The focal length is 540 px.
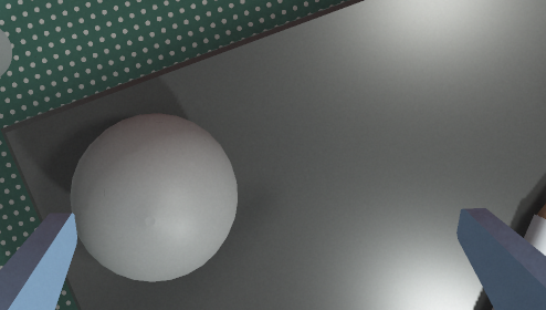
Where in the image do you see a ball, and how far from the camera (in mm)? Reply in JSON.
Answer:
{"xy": [154, 197], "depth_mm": 157}

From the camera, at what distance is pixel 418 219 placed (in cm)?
23.3

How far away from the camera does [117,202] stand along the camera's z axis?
157mm

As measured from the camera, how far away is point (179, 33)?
801 mm

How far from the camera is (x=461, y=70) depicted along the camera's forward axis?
224 mm

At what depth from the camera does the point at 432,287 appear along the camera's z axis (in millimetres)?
240

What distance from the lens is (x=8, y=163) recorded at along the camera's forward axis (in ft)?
2.609
